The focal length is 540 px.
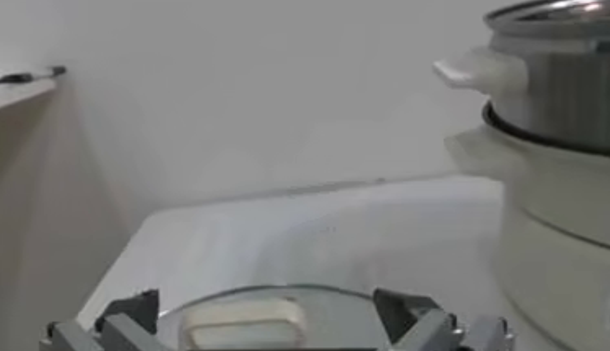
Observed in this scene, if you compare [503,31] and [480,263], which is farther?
[480,263]

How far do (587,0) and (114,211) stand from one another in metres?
0.62

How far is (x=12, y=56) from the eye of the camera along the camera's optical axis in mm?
691

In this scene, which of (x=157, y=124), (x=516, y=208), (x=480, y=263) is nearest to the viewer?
(x=516, y=208)

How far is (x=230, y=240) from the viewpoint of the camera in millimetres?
615

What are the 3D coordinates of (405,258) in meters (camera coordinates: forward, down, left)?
(0.534, 0.081, -0.095)

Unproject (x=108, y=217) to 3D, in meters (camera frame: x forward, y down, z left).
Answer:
(0.759, 0.063, 0.289)

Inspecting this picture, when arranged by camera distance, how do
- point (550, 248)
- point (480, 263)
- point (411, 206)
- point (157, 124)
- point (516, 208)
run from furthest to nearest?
point (157, 124) > point (411, 206) > point (480, 263) > point (516, 208) > point (550, 248)

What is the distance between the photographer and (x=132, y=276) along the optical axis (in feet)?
1.81

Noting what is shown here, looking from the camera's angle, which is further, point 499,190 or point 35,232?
point 35,232

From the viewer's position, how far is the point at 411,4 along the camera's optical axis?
67.1 cm

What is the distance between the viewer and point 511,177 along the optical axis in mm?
374

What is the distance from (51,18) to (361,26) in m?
0.41

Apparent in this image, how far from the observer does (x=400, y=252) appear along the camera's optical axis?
547 millimetres

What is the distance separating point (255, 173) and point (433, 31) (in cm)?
29.1

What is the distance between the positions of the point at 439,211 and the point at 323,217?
131 mm

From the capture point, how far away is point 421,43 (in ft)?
2.25

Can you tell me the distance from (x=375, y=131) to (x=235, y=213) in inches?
8.38

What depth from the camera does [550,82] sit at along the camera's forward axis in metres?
0.33

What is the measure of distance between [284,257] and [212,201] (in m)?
0.22

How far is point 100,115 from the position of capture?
0.71 m

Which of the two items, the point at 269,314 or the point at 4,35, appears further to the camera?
the point at 4,35

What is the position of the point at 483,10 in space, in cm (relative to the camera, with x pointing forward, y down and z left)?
(67.3, -19.8, -21.2)
